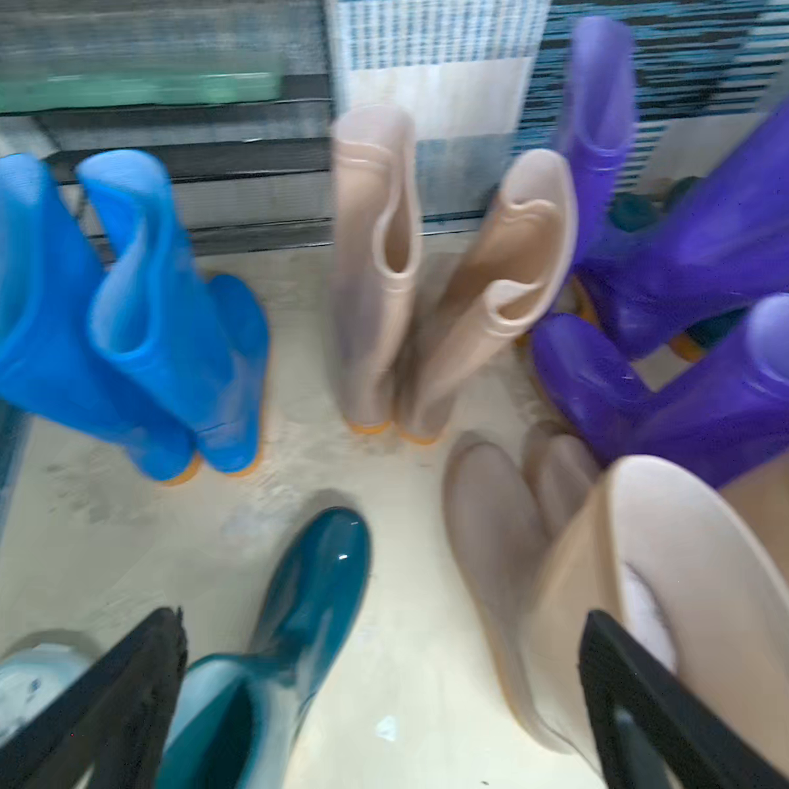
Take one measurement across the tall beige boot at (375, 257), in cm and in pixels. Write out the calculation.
Real span ≈ 28.4 cm
Opposite edges: (372, 432), (378, 105)
Apparent span = √((378 - 372)² + (432 - 105)²) = 327 px
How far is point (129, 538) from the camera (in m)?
0.447
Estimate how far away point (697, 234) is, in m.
0.405
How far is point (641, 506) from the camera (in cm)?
21.3
